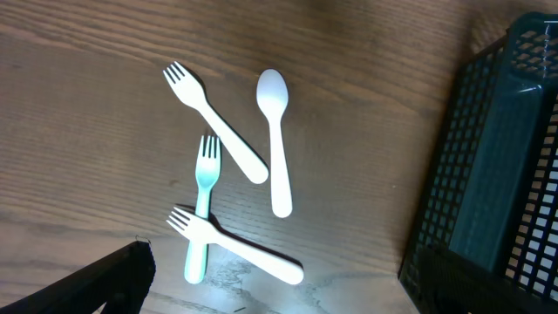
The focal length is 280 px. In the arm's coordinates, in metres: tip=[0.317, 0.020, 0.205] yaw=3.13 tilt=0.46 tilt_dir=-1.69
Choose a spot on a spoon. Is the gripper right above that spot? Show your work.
Spoon: pixel (272, 94)
Spot straight below the gripper: (269, 189)
Error right in the image ≈ 0.002 m
Error up in the image ≈ 0.101 m
Image right, in the arm's axes = (cos(yaw), sin(yaw)) = (cos(3.13), sin(3.13)) = (-1.000, 0.012)
Image up, in the arm's axes = (-sin(yaw), cos(yaw)) = (-0.012, -1.000)
Move = error right × image right + error up × image up = 0.002 × (-1.000, 0.012) + 0.101 × (-0.012, -1.000) = (-0.003, -0.101) m
Target = tip + move = (0.317, 0.020) + (-0.003, -0.101) = (0.314, -0.081) m
Distance to move = √((-0.003)² + (-0.101)²) = 0.101 m
Lined up (within 0.02 m)? 0.101 ≥ 0.02, so no
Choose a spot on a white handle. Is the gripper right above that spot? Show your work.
White handle: pixel (250, 164)
Spot straight below the gripper: (269, 189)
Error right in the image ≈ -0.021 m
Error up in the image ≈ 0.027 m
Image right, in the arm's axes = (cos(yaw), sin(yaw)) = (cos(3.13), sin(3.13)) = (-1.000, 0.012)
Image up, in the arm's axes = (-sin(yaw), cos(yaw)) = (-0.012, -1.000)
Move = error right × image right + error up × image up = -0.021 × (-1.000, 0.012) + 0.027 × (-0.012, -1.000) = (0.021, -0.027) m
Target = tip + move = (0.317, 0.020) + (0.021, -0.027) = (0.338, -0.007) m
Distance to move = √(0.021² + (-0.027)²) = 0.034 m
Lined up (within 0.02 m)? 0.034 ≥ 0.02, so no
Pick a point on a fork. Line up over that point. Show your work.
Fork: pixel (187, 87)
Spot straight below the gripper: (269, 189)
Error right in the image ≈ -0.089 m
Error up in the image ≈ 0.107 m
Image right, in the arm's axes = (cos(yaw), sin(yaw)) = (cos(3.13), sin(3.13)) = (-1.000, 0.012)
Image up, in the arm's axes = (-sin(yaw), cos(yaw)) = (-0.012, -1.000)
Move = error right × image right + error up × image up = -0.089 × (-1.000, 0.012) + 0.107 × (-0.012, -1.000) = (0.088, -0.108) m
Target = tip + move = (0.317, 0.020) + (0.088, -0.108) = (0.405, -0.088) m
Distance to move = √(0.088² + (-0.108)²) = 0.139 m
Lined up before moving (within 0.02 m)? 0.139 ≥ 0.02, so no
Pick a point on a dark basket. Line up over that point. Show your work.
Dark basket: pixel (486, 217)
Spot straight below the gripper: (269, 189)
Error right in the image ≈ 0.246 m
Error up in the image ≈ -0.031 m
Image right, in the arm's axes = (cos(yaw), sin(yaw)) = (cos(3.13), sin(3.13)) = (-1.000, 0.012)
Image up, in the arm's axes = (-sin(yaw), cos(yaw)) = (-0.012, -1.000)
Move = error right × image right + error up × image up = 0.246 × (-1.000, 0.012) + (-0.031) × (-0.012, -1.000) = (-0.246, 0.034) m
Target = tip + move = (0.317, 0.020) + (-0.246, 0.034) = (0.071, 0.054) m
Distance to move = √((-0.246)² + 0.034²) = 0.248 m
Lined up before moving (within 0.02 m)? 0.248 ≥ 0.02, so no
